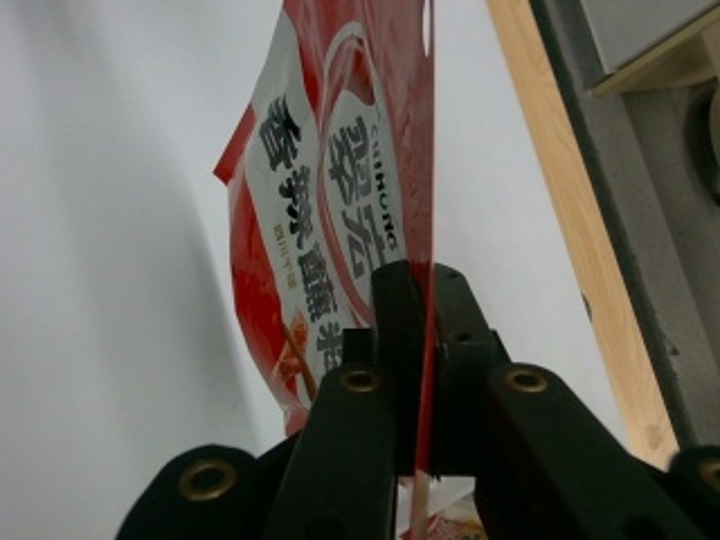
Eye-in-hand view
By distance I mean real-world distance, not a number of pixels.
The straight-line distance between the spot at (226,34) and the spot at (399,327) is 35 cm.
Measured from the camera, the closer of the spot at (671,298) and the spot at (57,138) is the spot at (57,138).
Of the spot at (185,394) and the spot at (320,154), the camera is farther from the spot at (185,394).
